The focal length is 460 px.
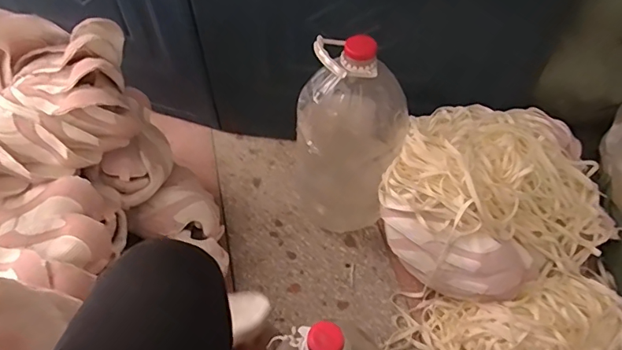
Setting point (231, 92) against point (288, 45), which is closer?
point (288, 45)

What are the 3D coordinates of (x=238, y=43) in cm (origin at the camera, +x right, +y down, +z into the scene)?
(-15.0, -27.0, 95.2)

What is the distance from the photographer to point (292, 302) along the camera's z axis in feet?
2.915

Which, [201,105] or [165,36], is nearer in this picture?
[165,36]

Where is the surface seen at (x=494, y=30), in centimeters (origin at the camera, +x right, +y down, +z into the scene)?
(28.9, -22.9, 74.1)

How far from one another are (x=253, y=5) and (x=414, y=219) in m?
0.487

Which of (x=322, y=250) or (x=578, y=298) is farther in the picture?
(x=322, y=250)

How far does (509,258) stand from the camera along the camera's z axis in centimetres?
75.9

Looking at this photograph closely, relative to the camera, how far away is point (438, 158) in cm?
78.8

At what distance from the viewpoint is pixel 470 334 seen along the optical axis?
79.1cm

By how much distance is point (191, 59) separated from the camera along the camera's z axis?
1029 millimetres

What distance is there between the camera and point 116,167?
0.791m

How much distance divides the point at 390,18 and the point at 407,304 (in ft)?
1.744

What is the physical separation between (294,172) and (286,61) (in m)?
0.258

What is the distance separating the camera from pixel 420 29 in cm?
79.7

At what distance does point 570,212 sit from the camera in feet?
2.749

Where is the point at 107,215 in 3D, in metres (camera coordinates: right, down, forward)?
(-0.340, 0.067, 0.764)

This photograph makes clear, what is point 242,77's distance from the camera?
40.38 inches

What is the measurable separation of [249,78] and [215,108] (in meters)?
0.154

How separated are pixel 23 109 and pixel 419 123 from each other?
2.155ft

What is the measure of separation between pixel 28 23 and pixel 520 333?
948 millimetres

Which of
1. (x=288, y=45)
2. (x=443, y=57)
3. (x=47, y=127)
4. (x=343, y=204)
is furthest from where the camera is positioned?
(x=343, y=204)

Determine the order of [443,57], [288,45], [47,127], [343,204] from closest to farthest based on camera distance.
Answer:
[47,127] → [443,57] → [288,45] → [343,204]
